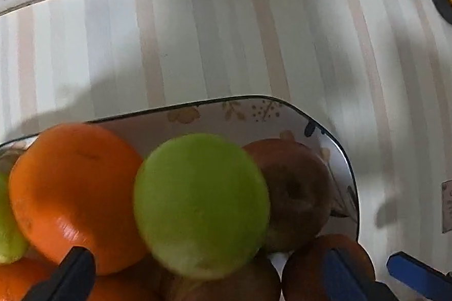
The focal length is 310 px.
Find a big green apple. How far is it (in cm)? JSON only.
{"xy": [200, 205], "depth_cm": 10.9}
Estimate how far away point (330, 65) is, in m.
0.21
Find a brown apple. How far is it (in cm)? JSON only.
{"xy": [299, 192], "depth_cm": 14.5}
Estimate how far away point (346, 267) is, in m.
0.09
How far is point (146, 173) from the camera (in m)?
0.12
